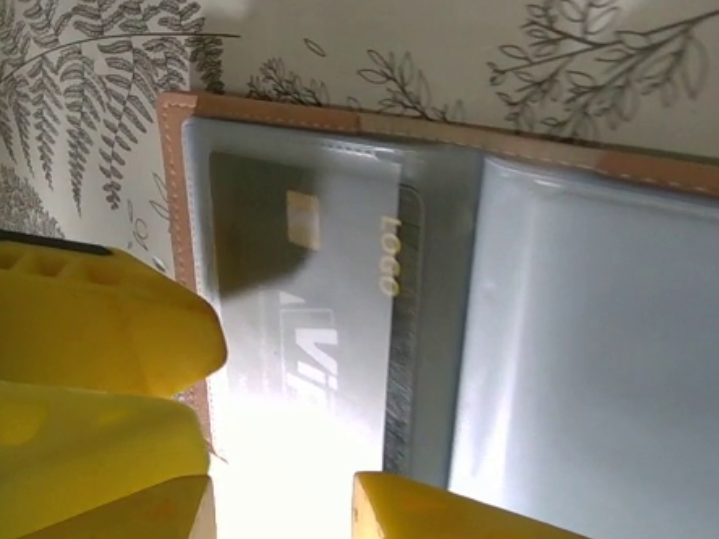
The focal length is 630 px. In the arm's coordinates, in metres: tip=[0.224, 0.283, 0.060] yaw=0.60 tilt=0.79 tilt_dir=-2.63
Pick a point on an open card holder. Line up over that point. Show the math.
Open card holder: pixel (629, 360)
Spot straight below the gripper: (438, 389)
Gap right in the picture ≈ 0.031 m
Gap up in the picture ≈ 0.020 m
Picture right, in the arm's axes = (cos(yaw), sin(yaw)) = (cos(0.60), sin(0.60)) = (0.825, 0.565)
Picture up, in the arm's axes = (-sin(yaw), cos(yaw)) = (-0.565, 0.825)
Move = gap right × picture right + gap up × picture up = 0.031 × (0.825, 0.565) + 0.020 × (-0.565, 0.825) = (0.014, 0.034) m
Target = tip + move = (0.224, 0.283) + (0.014, 0.034) = (0.238, 0.317) m
Length of the move = √(0.014² + 0.034²) = 0.037 m
Lined up to begin with (within 0.02 m)? 0.037 ≥ 0.02, so no
